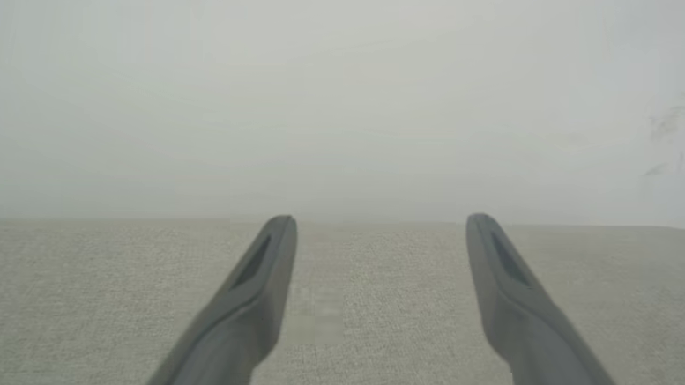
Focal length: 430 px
Which is farther from the spot the photo was taken from, the spot at 445,158 or the spot at 275,35?
Answer: The spot at 445,158
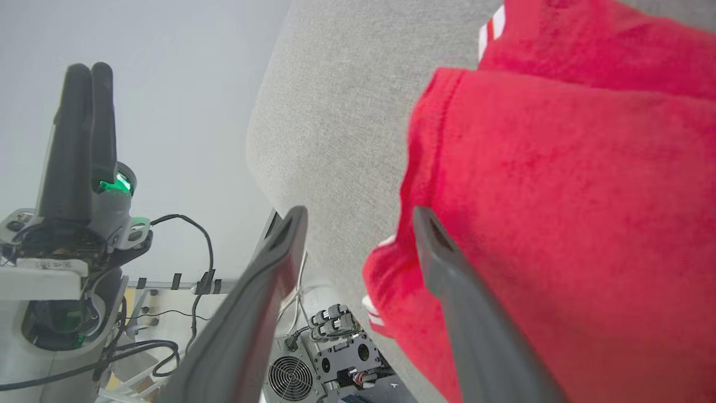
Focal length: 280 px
Which is farther from the spot the photo was taken from, the spot at 359,122 or the spot at 169,170?
Answer: The spot at 169,170
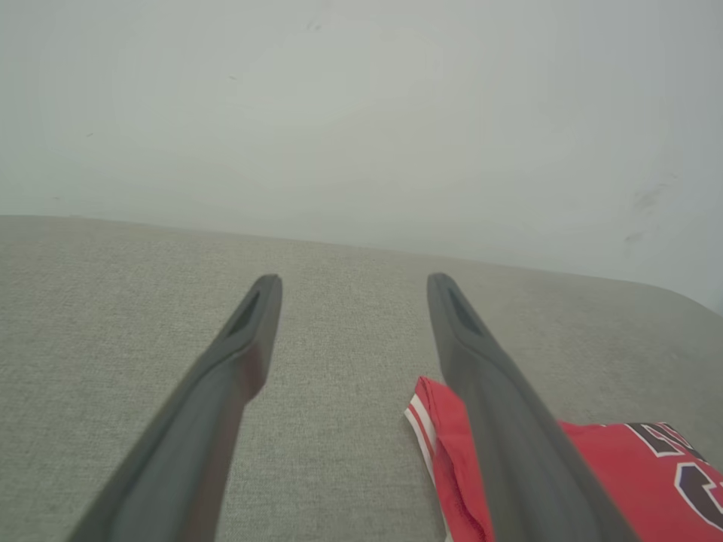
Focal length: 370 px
Which is farther from the spot the photo was taken from, the spot at 446,403 or the spot at 358,130?
Answer: The spot at 358,130
